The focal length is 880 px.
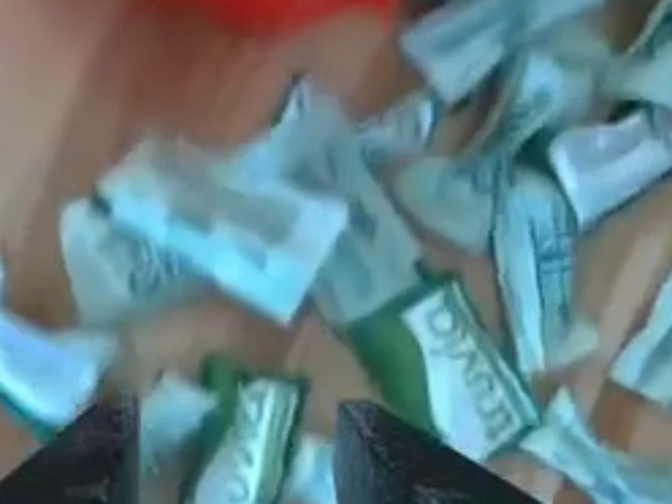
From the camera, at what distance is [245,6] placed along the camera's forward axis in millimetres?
233

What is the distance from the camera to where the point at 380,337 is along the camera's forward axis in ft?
0.828

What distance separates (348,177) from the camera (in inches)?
9.65

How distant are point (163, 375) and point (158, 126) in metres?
0.070

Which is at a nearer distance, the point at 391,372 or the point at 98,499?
the point at 98,499

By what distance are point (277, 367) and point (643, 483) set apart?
0.362ft

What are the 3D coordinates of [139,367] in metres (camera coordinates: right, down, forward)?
(-0.054, 0.031, 0.234)

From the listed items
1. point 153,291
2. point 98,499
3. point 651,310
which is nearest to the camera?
point 98,499

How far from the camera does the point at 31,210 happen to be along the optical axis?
23.0cm

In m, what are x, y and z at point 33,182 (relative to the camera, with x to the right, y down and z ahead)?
(-0.083, -0.019, 0.232)

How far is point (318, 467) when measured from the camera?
239 millimetres

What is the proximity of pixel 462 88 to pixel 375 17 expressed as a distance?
33 mm

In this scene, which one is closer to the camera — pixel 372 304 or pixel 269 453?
pixel 269 453

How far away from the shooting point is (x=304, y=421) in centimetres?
24.6

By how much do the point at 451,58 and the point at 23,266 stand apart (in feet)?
0.448

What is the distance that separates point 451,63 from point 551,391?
99mm

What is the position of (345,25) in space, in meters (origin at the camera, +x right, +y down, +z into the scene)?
(0.002, -0.066, 0.266)

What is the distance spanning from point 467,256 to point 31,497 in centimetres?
20.3

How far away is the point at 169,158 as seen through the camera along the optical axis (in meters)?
0.236

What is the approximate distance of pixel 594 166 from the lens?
27.1 centimetres

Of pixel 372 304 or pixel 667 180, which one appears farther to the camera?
pixel 667 180

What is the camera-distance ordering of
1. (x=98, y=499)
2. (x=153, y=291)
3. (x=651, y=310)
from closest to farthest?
(x=98, y=499) < (x=153, y=291) < (x=651, y=310)

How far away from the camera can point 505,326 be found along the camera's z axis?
0.266m
